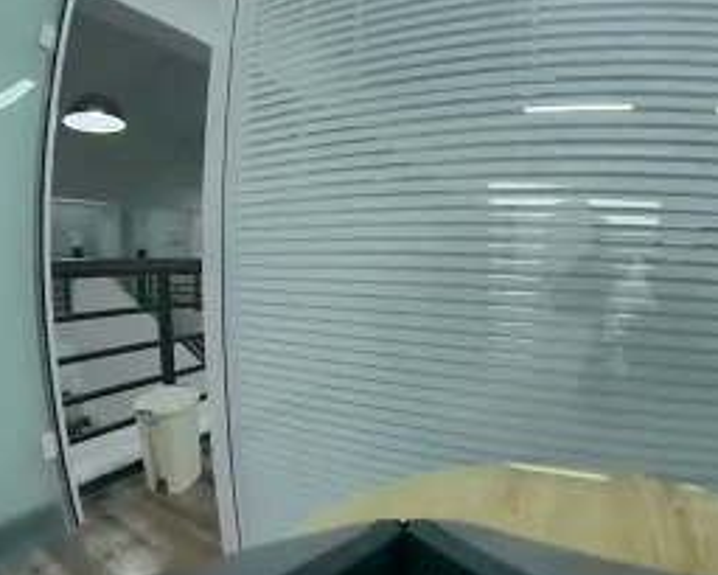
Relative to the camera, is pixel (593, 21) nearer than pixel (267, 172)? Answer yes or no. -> yes
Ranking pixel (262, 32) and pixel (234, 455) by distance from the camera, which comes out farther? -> pixel (234, 455)
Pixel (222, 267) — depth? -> 31.6 inches
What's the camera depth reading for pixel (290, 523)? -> 33.5 inches
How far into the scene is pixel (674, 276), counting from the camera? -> 19.0 inches
